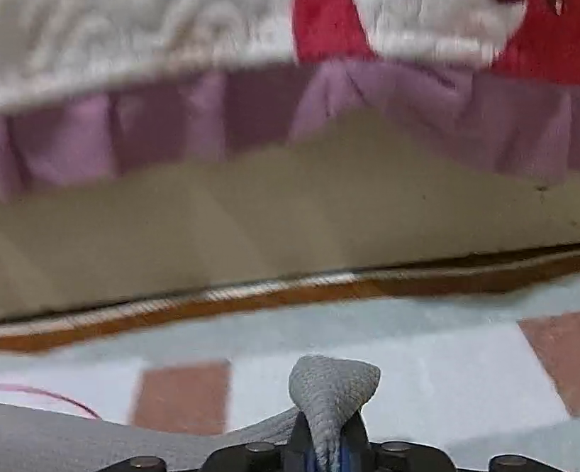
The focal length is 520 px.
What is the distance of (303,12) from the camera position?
0.682 ft

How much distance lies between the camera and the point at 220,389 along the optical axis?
219mm

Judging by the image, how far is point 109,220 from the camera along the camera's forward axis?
26.8 cm

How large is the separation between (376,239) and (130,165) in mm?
131

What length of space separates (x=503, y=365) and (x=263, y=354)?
10.7 centimetres

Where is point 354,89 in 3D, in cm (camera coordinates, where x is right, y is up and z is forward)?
(2.4, 5.7, 19.9)

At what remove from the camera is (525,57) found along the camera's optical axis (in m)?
0.194

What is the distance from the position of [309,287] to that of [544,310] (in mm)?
121

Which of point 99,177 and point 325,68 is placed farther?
point 99,177

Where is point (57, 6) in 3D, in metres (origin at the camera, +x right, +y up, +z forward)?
(-0.110, 0.110, 0.215)

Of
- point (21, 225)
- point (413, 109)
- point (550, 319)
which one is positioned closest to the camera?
point (413, 109)

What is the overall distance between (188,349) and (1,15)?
0.191 m

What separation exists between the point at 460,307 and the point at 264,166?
0.383ft

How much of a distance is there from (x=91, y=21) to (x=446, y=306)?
0.217 metres

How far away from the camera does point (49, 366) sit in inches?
9.81

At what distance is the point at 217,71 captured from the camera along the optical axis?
0.747ft

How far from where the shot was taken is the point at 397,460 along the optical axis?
3.66 inches

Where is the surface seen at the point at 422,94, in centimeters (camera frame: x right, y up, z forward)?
(4.8, 5.4, 18.9)

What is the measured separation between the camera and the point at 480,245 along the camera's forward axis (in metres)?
0.275

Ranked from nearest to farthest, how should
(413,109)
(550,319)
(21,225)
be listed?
(413,109) → (550,319) → (21,225)

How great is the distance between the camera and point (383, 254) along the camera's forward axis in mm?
278

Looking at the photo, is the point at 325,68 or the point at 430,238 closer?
the point at 325,68

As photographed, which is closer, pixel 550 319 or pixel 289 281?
pixel 550 319
